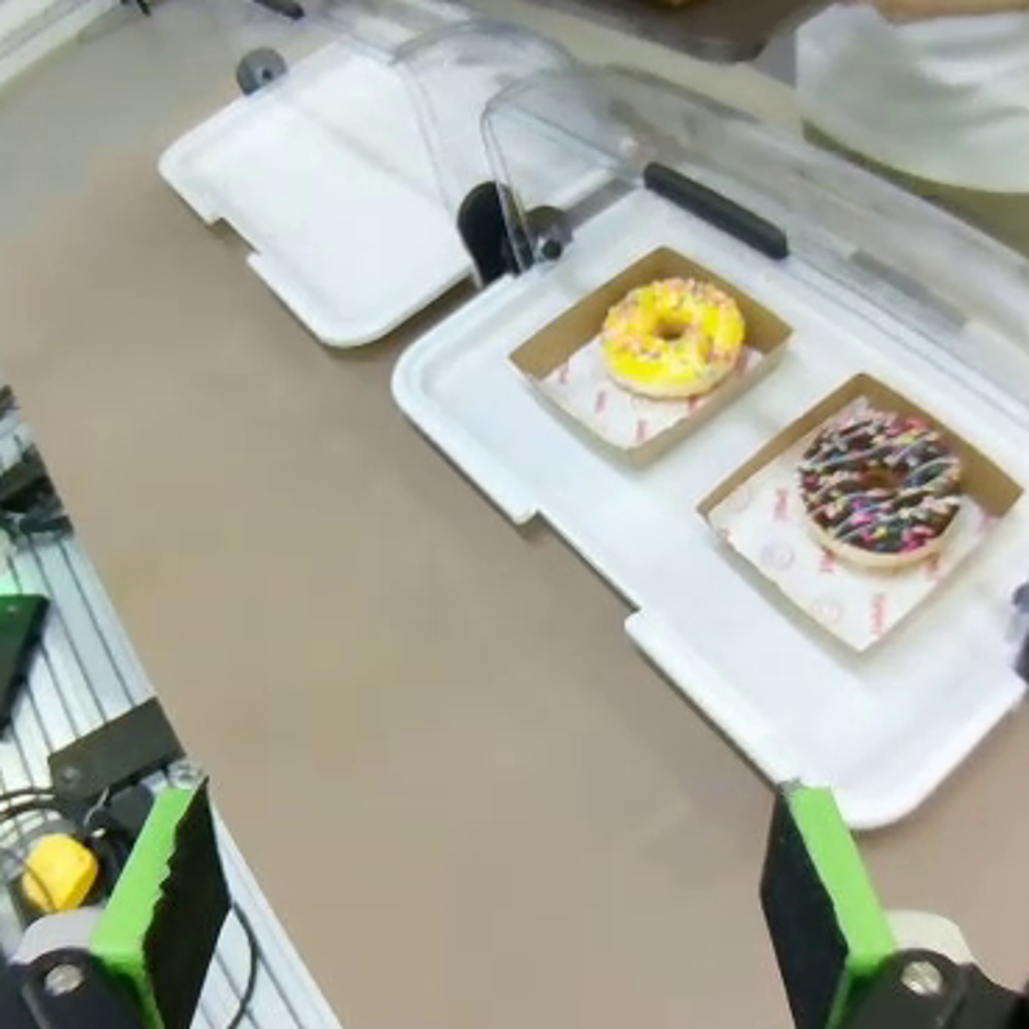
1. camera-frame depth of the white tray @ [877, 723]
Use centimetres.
Close to 47.8 centimetres.
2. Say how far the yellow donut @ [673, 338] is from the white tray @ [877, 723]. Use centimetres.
Just about 28.9 centimetres.
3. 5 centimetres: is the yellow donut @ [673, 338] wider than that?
yes
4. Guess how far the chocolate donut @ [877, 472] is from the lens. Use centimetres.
52.3 centimetres or so.
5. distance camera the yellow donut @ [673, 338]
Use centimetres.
64.6 centimetres or so.
